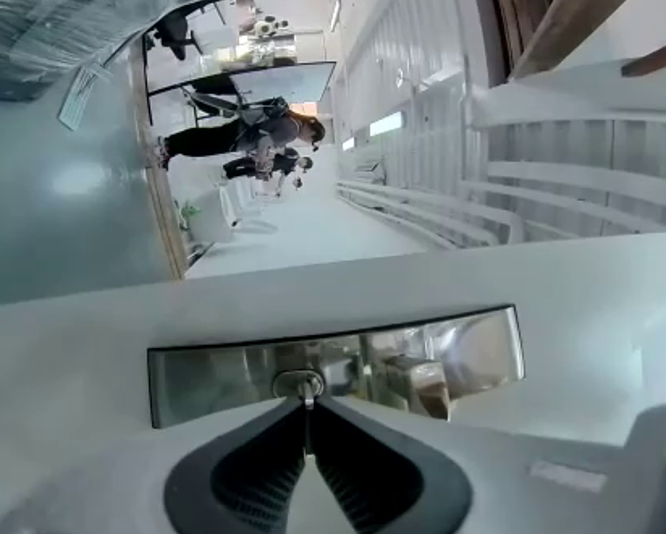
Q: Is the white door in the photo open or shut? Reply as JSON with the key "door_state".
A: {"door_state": "open"}
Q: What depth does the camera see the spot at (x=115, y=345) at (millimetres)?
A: 149 millimetres
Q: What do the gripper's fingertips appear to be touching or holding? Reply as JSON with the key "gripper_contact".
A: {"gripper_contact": "small metal fitting on the shiny plate"}
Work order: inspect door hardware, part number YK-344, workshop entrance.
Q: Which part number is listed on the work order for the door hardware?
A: The part number listed is YK-344.
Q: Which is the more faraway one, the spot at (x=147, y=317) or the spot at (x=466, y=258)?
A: the spot at (x=466, y=258)
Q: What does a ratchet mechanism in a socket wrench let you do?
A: It lets you keep turning a fastener in one direction by swinging the handle back and forth without removing the wrench.
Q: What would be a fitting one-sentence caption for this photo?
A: A dark two-fingered gripper reaches toward a shiny metal plate on a white surface, with people standing in a bright room beyond.
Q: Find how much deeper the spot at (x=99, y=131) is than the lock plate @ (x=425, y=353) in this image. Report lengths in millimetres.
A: 685 millimetres
